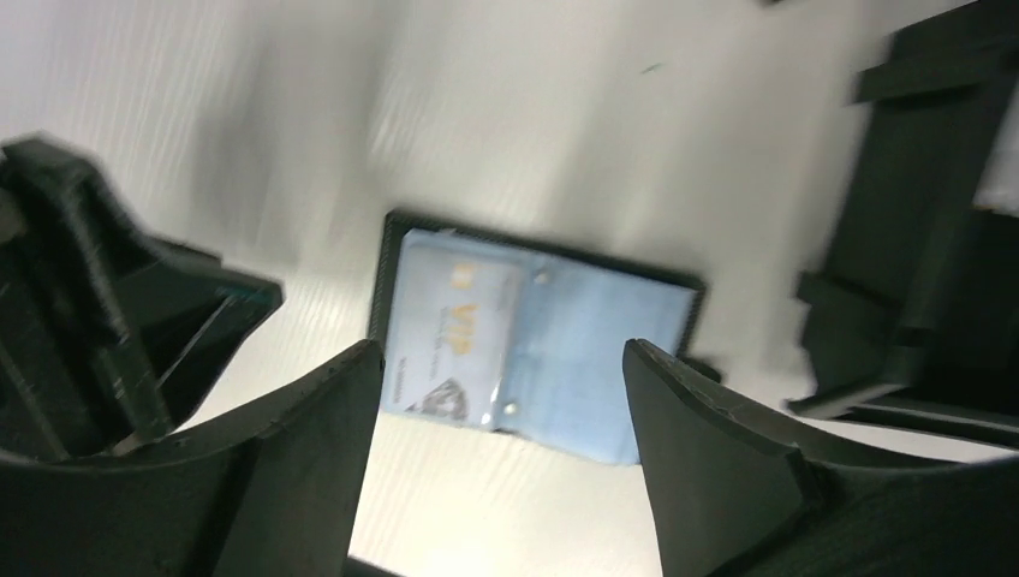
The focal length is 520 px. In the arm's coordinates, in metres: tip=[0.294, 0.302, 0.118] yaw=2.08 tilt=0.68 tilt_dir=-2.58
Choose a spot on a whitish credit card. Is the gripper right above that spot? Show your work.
Whitish credit card: at (458, 289)
Spot straight below the gripper: (512, 281)
Error right in the picture ≈ -0.025 m
Error up in the picture ≈ -0.004 m
Picture right, in the arm's axes = (cos(yaw), sin(yaw)) = (cos(2.08), sin(2.08)) = (-0.487, 0.873)
Picture up, in the arm's axes = (-sin(yaw), cos(yaw)) = (-0.873, -0.487)
Move = error right * picture right + error up * picture up = -0.025 * (-0.487, 0.873) + (-0.004) * (-0.873, -0.487) = (0.016, -0.020) m
Target = tip + move = (0.294, 0.302) + (0.016, -0.020) = (0.310, 0.282) m
Distance to move = sqrt(0.016^2 + (-0.020)^2) = 0.026 m
Lined up (within 0.02 m)? 0.026 >= 0.02, so no
